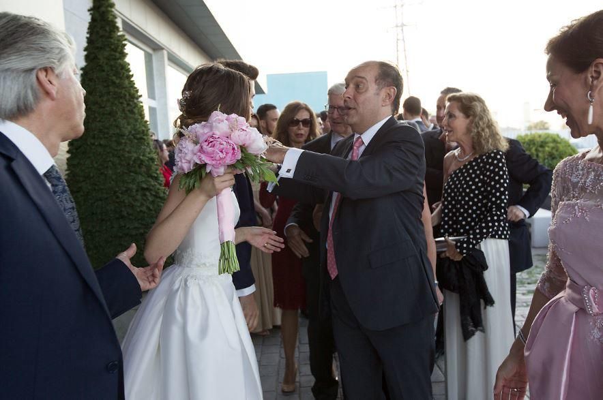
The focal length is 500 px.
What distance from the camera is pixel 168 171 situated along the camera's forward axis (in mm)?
7184

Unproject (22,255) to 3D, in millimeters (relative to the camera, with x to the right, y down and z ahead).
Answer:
(-750, 151, 1353)

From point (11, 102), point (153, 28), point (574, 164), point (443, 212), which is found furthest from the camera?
point (153, 28)

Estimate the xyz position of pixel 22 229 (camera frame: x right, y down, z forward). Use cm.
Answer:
(-75, 8, 135)

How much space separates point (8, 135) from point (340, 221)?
180cm

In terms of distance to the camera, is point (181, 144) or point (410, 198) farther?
point (410, 198)

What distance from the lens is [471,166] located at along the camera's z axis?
12.3 ft

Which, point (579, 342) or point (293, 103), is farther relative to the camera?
point (293, 103)

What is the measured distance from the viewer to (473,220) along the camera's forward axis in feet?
12.2

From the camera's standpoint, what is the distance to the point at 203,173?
7.04 feet

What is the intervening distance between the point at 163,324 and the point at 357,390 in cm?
131

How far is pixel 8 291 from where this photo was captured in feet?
4.40

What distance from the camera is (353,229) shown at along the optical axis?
2803mm

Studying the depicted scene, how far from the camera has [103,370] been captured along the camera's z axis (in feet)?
5.09

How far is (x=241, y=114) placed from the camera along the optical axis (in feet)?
8.36

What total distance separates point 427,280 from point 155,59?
1033 centimetres

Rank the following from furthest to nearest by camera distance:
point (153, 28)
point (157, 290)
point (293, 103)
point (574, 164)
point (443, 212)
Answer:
point (153, 28) → point (293, 103) → point (443, 212) → point (157, 290) → point (574, 164)

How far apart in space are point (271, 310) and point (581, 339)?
177 inches

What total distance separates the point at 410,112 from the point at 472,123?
340cm

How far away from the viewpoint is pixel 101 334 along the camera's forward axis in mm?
1538

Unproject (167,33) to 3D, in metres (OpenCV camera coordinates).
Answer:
(-3.16, -3.92, 11.84)

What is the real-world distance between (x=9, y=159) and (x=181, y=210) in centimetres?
82

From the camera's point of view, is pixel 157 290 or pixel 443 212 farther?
pixel 443 212
